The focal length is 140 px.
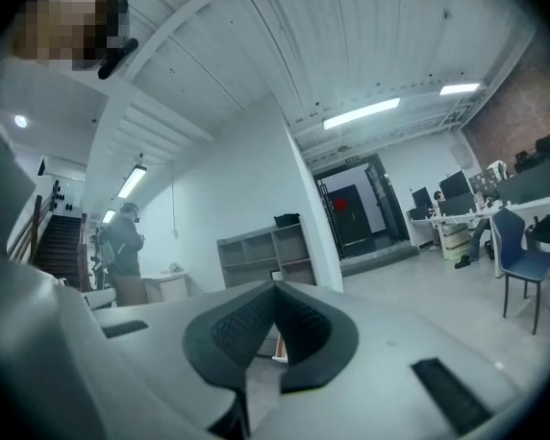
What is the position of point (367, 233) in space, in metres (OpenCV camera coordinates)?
(3.581, 0.593, 5.018)

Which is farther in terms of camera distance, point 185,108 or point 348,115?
point 348,115

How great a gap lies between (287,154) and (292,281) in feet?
3.766

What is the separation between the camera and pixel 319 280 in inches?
42.38

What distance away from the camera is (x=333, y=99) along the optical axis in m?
1.556

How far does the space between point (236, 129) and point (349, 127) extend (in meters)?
2.055

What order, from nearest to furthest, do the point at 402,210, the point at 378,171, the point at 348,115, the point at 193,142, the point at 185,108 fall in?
the point at 185,108 < the point at 348,115 < the point at 193,142 < the point at 402,210 < the point at 378,171

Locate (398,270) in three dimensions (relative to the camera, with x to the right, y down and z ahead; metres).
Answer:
(2.308, 1.000, 2.166)

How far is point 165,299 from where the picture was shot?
3.959ft

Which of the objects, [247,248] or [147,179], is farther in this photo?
[147,179]

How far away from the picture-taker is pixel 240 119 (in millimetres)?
1519

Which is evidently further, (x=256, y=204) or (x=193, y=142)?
(x=193, y=142)

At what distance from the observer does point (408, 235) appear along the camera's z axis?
2643mm

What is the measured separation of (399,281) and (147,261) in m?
4.482

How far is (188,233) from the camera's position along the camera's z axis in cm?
173.3

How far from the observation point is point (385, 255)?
280.3 cm

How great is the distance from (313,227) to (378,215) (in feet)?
16.543

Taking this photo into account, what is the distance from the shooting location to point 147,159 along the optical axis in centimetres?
181.1

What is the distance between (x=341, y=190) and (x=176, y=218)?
5590 mm

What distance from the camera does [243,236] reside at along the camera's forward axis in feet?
4.540

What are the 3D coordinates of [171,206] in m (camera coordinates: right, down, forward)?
(-1.607, -0.190, 1.950)

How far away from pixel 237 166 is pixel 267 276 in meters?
1.165

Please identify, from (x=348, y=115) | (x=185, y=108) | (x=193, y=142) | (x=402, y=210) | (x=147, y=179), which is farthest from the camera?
(x=402, y=210)
